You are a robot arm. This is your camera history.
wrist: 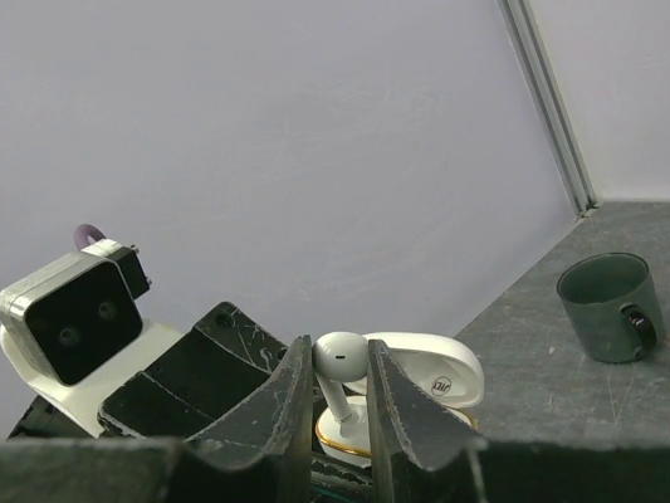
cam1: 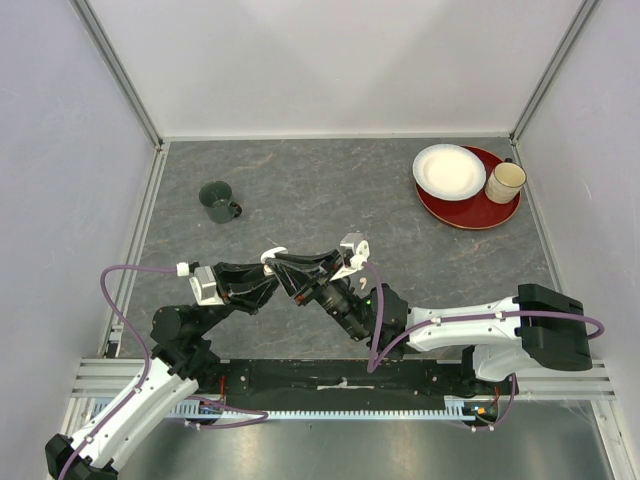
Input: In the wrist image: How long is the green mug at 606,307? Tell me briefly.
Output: The object referred to as the green mug at 606,307 is roughly 11.9 cm long.
